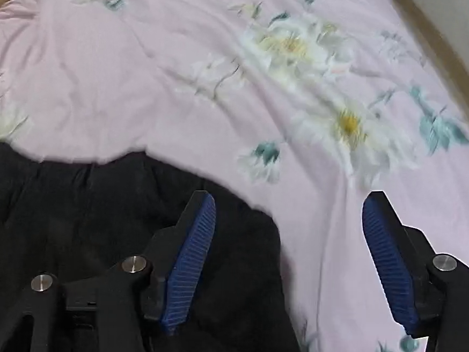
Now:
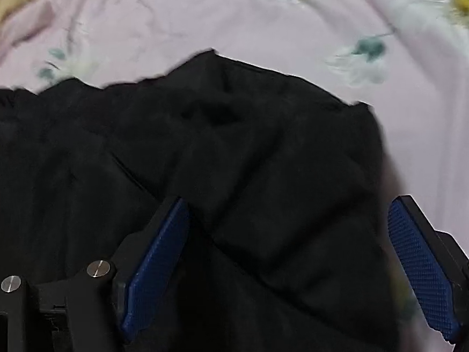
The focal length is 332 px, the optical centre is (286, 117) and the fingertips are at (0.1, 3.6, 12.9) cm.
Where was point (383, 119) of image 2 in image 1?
[277, 213]
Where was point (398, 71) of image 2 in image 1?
[290, 174]
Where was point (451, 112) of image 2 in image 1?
[329, 211]
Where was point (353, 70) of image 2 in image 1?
[253, 170]
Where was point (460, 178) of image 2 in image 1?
[334, 261]
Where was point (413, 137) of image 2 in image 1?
[299, 227]
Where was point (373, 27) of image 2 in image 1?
[272, 134]
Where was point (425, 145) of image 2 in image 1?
[308, 234]
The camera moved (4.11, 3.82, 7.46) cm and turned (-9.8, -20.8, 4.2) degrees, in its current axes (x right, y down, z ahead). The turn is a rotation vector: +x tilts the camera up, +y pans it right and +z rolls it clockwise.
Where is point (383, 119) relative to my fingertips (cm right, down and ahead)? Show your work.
Match in image 1: (277, 213)
Lens distortion: too large to triangulate
Estimated depth ≈ 26.1 cm
Right of the camera ≈ 7.9 cm
Down from the camera ≈ 0.2 cm
Offset = (right, down, depth) - fingertips = (7.9, 0.2, 26.1) - (0.1, 3.6, 12.9) = (7.8, -3.4, 13.2) cm
Would closing now pinch that exact spot? no
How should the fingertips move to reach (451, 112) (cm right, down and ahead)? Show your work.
Match in image 1: (329, 211)
Lens distortion: too large to triangulate
Estimated depth ≈ 22.8 cm
Right of the camera ≈ 12.4 cm
Down from the camera ≈ -0.3 cm
Offset = (right, down, depth) - fingertips = (12.4, -0.3, 22.8) - (0.1, 3.6, 12.9) = (12.3, -3.9, 9.9) cm
Would closing now pinch that exact spot? no
